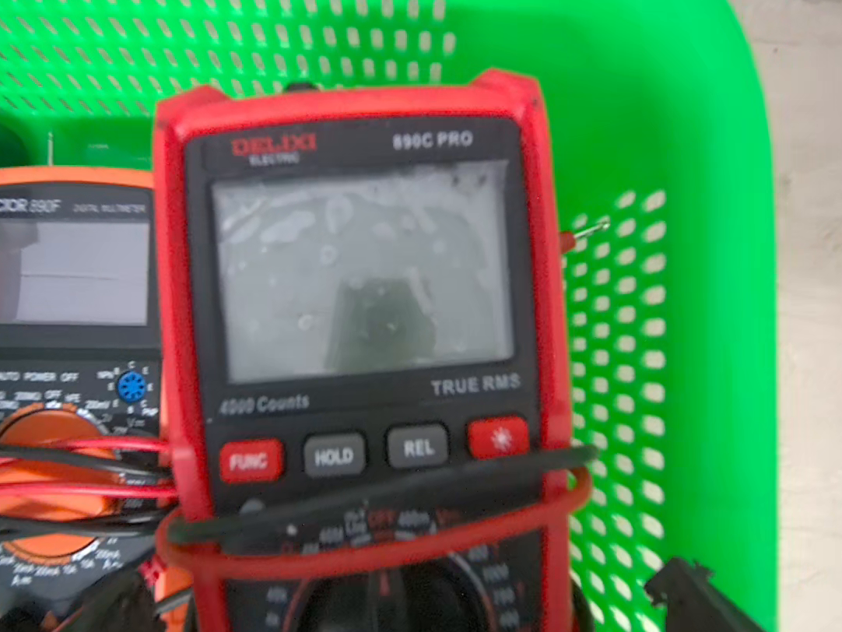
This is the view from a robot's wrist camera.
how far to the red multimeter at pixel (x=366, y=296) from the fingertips 5.4 centimeters
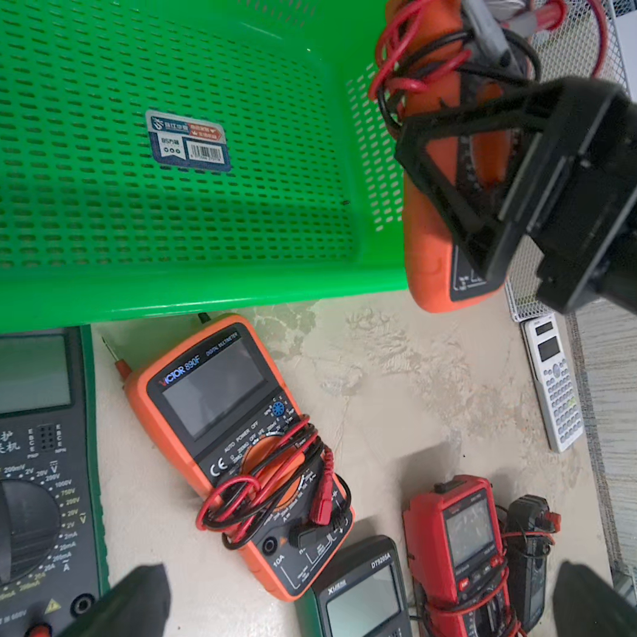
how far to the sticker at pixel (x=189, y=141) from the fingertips 29.3 centimeters
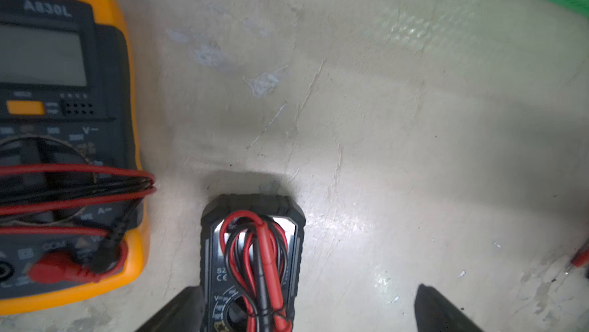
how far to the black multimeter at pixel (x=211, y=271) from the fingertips 7.6 centimeters
